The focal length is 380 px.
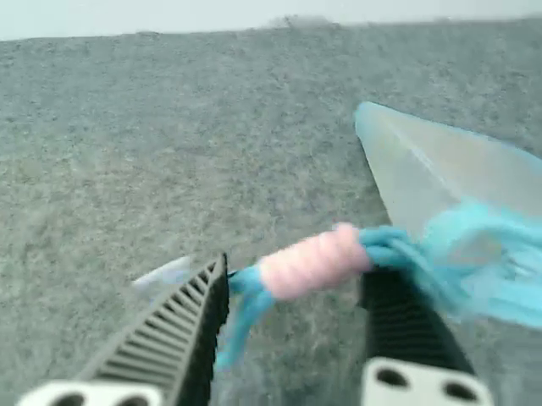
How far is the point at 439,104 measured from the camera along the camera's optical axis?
11.37 inches

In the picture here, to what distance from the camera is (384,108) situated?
0.917 ft

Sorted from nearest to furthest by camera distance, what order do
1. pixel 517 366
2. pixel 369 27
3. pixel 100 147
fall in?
pixel 517 366
pixel 100 147
pixel 369 27

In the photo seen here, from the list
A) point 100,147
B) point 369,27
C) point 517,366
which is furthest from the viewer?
point 369,27

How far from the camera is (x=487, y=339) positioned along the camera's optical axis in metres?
0.191

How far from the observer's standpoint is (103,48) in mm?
339

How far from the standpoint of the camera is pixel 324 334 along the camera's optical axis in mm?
195

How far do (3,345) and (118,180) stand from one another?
112mm

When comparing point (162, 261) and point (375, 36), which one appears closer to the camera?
point (162, 261)

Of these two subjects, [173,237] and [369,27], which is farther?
[369,27]

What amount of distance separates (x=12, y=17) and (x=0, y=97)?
0.340 feet

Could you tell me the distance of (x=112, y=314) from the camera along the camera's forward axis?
205 mm

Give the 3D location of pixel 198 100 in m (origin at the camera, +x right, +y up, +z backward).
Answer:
(-0.056, 0.083, -0.302)

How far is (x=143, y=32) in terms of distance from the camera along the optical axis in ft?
1.169

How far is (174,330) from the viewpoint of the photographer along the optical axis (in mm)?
91

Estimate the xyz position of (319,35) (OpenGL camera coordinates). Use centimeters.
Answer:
(4.6, 15.8, -35.5)

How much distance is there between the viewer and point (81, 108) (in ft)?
0.968

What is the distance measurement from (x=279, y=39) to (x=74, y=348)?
29.6cm

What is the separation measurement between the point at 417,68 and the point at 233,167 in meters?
0.181

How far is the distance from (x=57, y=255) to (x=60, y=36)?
0.824ft

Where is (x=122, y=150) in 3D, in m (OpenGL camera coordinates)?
(-0.104, 0.038, -0.269)

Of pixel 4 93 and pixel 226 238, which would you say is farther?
pixel 4 93

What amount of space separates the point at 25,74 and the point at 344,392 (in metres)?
0.344
